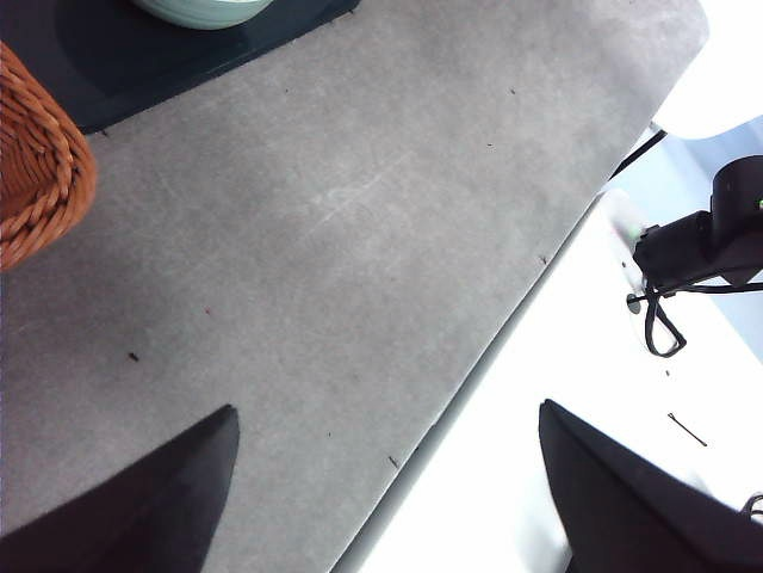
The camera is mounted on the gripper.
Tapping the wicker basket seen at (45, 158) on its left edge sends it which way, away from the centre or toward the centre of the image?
toward the centre
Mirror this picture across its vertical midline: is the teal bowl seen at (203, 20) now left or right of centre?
right
